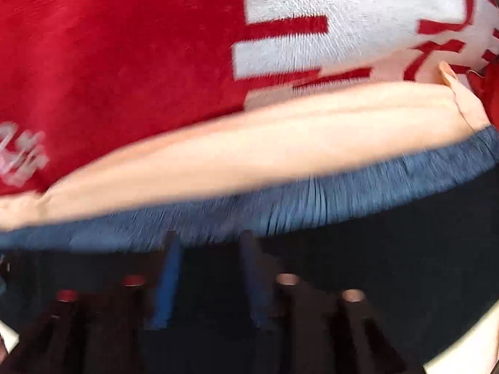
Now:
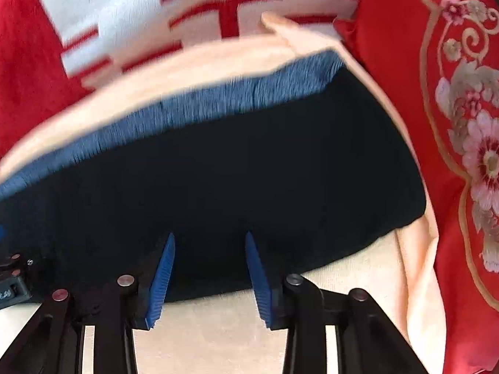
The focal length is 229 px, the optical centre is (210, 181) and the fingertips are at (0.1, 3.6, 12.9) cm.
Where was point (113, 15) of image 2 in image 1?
[356, 16]
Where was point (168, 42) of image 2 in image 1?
[362, 68]
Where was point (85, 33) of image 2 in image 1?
[298, 21]
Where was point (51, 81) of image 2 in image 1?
[197, 77]
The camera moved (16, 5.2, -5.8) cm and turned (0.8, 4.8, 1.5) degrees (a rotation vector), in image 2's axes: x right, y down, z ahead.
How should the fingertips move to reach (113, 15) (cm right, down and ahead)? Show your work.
Match in image 1: (356, 16)
Lens distortion: too large to triangulate
Estimated depth ≈ 15.4 cm
Right of the camera ≈ -8.9 cm
Down from the camera ≈ -15.2 cm
From the fingertips = (right, down, depth) − fingertips = (-8.9, -15.2, 15.4) − (0.1, 3.6, 12.9) = (-9.0, -18.8, 2.5) cm
Between the fingers? no
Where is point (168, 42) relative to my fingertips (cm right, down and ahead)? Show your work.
Match in image 1: (362, 68)
Lens distortion: too large to triangulate
Estimated depth ≈ 19.8 cm
Right of the camera ≈ -4.3 cm
Down from the camera ≈ -14.1 cm
From the fingertips = (right, down, depth) − fingertips = (-4.3, -14.1, 19.8) − (0.1, 3.6, 12.9) = (-4.4, -17.7, 6.9) cm
Between the fingers? no
